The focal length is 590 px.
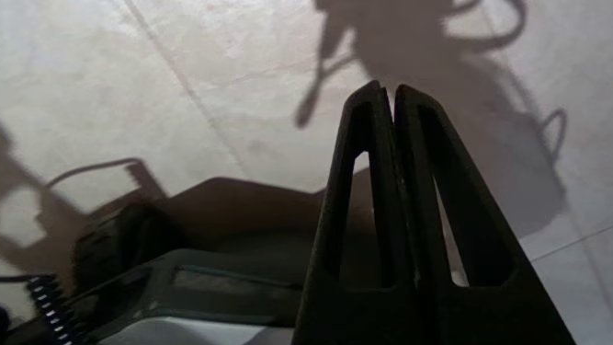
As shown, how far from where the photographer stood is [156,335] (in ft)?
1.466

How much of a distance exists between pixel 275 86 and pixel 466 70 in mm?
199

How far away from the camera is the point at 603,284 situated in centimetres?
73.2

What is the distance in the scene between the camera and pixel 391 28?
0.579m

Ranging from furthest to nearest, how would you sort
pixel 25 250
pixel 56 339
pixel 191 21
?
pixel 25 250, pixel 191 21, pixel 56 339

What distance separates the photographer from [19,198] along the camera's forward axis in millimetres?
690

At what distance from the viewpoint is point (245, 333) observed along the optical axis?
450 millimetres

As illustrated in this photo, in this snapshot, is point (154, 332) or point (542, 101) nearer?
point (154, 332)

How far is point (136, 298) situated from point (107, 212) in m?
0.254

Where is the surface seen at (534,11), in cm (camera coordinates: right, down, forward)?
(22.8, -16.1, 56.6)

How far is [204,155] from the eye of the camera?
2.154ft

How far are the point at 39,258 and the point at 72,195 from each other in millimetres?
102

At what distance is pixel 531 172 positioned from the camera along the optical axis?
65.6cm

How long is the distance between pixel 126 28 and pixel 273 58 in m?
0.147

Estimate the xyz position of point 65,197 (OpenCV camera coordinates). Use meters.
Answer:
(-0.270, 0.026, 0.689)

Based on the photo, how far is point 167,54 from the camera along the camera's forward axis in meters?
0.600

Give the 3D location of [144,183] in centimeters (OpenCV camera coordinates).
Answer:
(-17.9, 1.0, 67.6)

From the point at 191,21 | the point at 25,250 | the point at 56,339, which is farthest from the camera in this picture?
the point at 25,250

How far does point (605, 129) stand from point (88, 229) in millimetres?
557

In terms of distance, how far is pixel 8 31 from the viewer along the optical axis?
0.592m

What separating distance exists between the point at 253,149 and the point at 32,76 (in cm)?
23.5

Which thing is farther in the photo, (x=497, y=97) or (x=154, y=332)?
(x=497, y=97)

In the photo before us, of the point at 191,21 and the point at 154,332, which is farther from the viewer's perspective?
the point at 191,21
